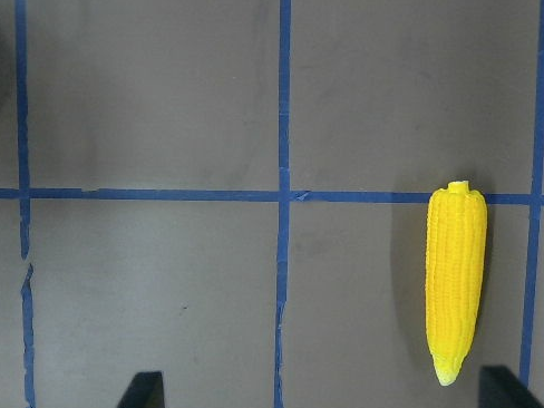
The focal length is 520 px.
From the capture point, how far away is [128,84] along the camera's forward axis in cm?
47.8

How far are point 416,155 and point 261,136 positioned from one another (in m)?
0.145

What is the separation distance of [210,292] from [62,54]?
0.260m

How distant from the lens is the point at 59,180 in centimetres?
48.9

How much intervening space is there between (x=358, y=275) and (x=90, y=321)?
0.858 feet

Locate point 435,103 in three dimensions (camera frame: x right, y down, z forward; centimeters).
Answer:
(15.0, -9.3, 47.3)

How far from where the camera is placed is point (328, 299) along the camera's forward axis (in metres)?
0.497

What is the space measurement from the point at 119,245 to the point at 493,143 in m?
0.363

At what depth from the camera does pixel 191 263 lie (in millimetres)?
495

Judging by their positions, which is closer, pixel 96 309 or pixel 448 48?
pixel 448 48

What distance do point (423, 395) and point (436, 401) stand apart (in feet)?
0.049

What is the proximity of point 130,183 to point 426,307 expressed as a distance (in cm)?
29.7

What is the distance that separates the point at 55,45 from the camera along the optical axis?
0.474 m

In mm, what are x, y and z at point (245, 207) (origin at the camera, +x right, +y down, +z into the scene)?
(-25, 4, 488)

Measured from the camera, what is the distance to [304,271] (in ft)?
1.620

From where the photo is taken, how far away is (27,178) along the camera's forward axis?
0.489 metres

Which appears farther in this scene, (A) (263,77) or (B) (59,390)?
(B) (59,390)

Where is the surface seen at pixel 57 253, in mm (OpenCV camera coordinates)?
(-205, 47, 497)

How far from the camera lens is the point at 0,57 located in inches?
18.74

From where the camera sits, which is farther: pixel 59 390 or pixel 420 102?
pixel 59 390

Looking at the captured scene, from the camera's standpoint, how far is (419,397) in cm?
50.6
